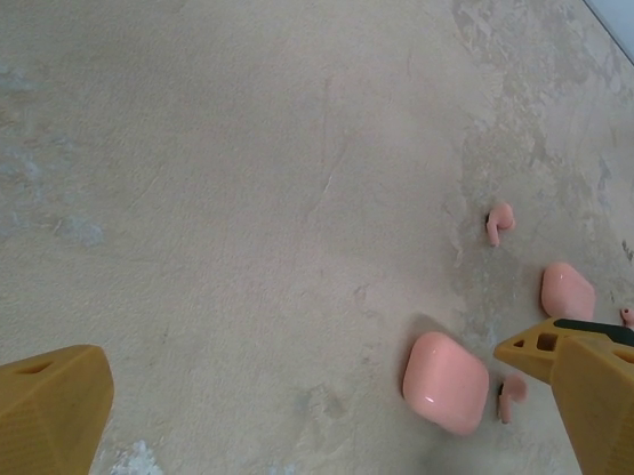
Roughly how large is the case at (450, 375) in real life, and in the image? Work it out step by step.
Physical span ≈ 4.3 cm
Endpoints: (426, 418), (465, 349)
Span in pixels = √((465 − 426)² + (418 − 349)²) = 79 px
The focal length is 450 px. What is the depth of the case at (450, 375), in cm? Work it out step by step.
Depth = focal length × physical span ÷ span in pixels = 450 × 4.3 ÷ 79 = 24.5 cm
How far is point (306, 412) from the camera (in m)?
0.205
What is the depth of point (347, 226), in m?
0.237
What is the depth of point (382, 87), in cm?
27.1
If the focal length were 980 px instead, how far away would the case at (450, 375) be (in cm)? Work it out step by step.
Depth = focal length × physical span ÷ span in pixels = 980 × 4.3 ÷ 79 = 53.3 cm
